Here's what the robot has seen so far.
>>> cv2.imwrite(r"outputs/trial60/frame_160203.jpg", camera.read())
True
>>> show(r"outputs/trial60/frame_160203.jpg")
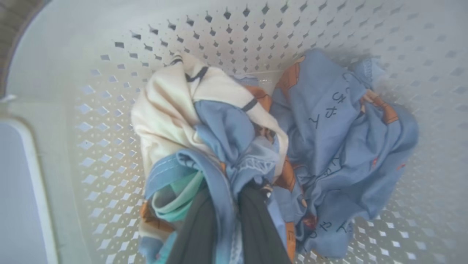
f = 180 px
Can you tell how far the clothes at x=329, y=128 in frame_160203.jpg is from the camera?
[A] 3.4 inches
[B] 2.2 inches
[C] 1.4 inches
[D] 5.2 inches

D

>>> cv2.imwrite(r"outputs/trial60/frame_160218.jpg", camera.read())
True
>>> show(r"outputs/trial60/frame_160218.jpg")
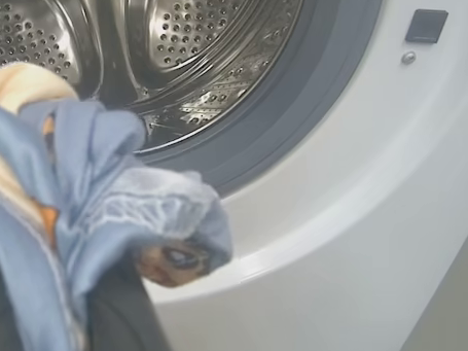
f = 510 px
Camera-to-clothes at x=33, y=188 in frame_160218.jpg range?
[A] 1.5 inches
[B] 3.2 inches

B

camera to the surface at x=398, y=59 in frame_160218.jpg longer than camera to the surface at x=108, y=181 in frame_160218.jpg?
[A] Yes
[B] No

A

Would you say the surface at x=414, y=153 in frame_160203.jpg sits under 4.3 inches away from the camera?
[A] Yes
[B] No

B

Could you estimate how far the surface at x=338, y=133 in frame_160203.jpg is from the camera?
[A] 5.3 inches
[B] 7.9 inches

A

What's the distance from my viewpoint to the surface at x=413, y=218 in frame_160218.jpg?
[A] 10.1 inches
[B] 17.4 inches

B

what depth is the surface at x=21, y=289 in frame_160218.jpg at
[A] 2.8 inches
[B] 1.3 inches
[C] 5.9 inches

A

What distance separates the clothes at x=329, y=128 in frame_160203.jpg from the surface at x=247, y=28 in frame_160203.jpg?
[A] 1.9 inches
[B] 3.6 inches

B

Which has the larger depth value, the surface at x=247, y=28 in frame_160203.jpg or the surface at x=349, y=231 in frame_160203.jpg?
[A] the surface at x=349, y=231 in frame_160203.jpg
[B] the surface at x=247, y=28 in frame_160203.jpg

A

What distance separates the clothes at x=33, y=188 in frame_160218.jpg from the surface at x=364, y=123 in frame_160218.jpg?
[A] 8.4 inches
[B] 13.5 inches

B

